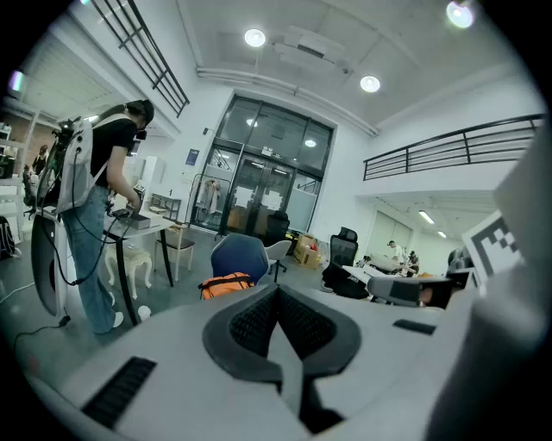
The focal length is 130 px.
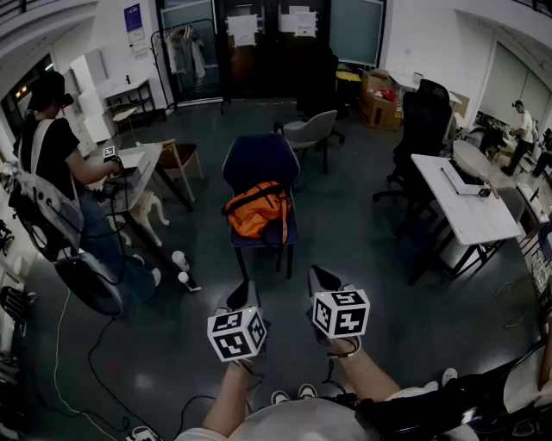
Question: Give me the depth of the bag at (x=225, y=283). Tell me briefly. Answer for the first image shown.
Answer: About 79 centimetres from the camera.

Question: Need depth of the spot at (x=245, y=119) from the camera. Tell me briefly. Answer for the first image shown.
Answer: Close to 329 centimetres.

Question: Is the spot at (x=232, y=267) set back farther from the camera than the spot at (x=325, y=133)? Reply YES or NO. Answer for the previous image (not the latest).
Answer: NO.

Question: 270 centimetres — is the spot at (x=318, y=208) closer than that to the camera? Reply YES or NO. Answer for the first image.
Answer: NO.

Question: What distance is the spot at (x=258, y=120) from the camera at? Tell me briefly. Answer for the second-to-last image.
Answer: Depth: 336 centimetres.

